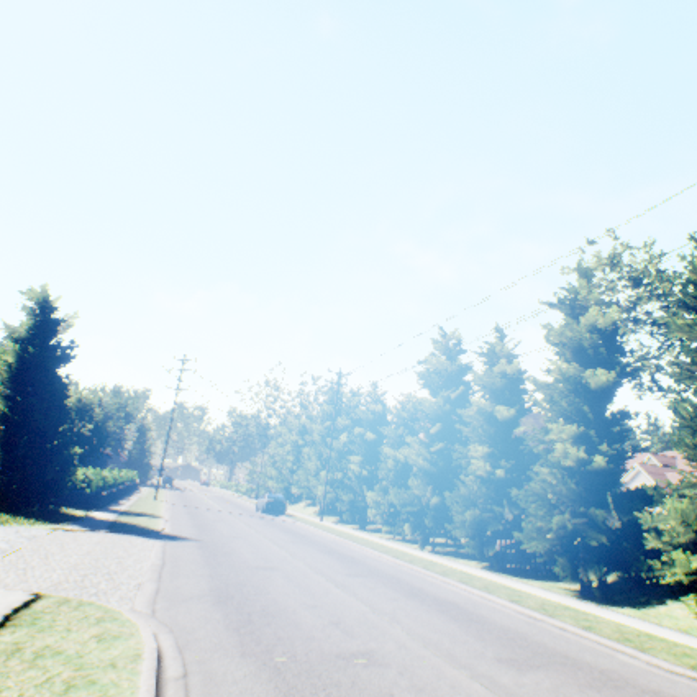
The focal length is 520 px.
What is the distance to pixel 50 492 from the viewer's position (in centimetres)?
2234

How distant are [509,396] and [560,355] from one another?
4.16 m

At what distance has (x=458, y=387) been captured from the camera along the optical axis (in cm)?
2963

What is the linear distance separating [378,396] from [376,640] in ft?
102

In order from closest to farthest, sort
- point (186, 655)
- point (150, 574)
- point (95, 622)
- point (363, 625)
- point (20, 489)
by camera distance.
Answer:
point (186, 655) → point (95, 622) → point (363, 625) → point (150, 574) → point (20, 489)

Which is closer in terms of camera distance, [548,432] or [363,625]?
[363,625]

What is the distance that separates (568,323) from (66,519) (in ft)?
69.8

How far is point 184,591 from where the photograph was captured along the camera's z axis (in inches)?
431

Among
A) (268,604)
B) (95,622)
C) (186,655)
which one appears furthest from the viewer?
(268,604)

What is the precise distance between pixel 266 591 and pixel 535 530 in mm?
11421

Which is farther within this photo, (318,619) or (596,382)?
(596,382)

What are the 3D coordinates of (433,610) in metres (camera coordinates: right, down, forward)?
(1.97, 6.08, 12.11)

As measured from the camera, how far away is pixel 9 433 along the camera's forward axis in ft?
74.4

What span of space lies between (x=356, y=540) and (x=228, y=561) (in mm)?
12683

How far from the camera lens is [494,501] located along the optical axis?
22.8 m

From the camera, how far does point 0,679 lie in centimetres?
545

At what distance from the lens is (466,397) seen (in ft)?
96.1

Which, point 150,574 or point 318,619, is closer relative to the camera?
point 318,619

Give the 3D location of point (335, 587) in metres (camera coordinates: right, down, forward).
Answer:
(-0.33, 6.16, 13.46)

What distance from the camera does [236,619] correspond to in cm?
925

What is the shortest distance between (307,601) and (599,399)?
1259cm

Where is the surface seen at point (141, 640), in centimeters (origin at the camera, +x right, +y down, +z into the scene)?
(-284, 403, 723)

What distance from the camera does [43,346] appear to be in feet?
81.1
